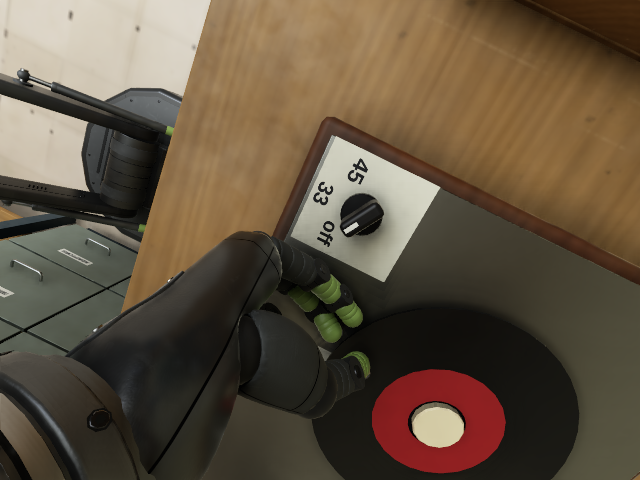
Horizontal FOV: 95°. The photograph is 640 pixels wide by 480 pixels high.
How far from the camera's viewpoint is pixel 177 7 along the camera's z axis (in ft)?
3.448

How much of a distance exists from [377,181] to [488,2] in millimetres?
175

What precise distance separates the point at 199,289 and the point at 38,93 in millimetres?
926

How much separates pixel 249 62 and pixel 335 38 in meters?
0.076

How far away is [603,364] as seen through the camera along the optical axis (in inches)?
7.58

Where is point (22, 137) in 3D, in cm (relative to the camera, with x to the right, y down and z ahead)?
(-127.5, -43.9, 126.0)

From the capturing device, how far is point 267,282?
119 millimetres

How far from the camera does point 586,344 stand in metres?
0.191

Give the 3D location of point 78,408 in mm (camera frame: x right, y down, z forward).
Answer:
(-43, 30, 53)

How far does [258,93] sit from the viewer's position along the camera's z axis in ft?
0.853

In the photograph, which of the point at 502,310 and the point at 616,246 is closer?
the point at 502,310

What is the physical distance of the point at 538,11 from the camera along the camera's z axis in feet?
0.713

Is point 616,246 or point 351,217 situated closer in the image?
point 351,217

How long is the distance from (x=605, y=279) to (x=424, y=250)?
0.356ft

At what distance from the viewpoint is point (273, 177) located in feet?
0.911

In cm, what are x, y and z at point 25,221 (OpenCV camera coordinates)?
(-113.3, -7.1, 113.0)

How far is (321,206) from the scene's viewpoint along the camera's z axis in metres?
0.189

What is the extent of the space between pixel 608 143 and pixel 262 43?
0.294 m

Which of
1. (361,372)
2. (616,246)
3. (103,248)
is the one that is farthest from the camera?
(103,248)

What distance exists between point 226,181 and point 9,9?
63.64 inches

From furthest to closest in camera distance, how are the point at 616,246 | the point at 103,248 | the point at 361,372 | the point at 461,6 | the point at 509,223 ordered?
the point at 103,248 → the point at 616,246 → the point at 461,6 → the point at 509,223 → the point at 361,372

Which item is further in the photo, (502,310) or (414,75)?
(414,75)

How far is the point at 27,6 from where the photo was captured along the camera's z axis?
1117mm
